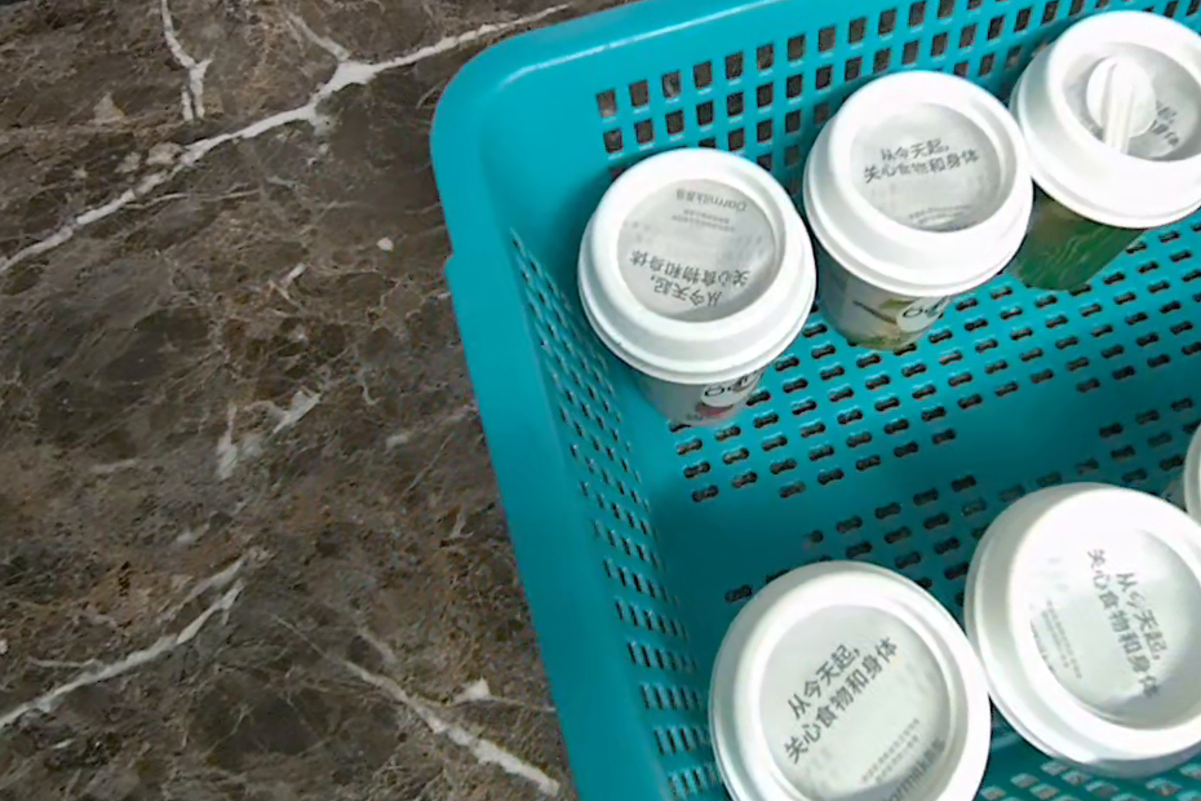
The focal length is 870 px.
Depth reading at the yogurt cup at 696,253? around 267 millimeters
narrower than 200 millimeters, the yogurt cup at 696,253? yes
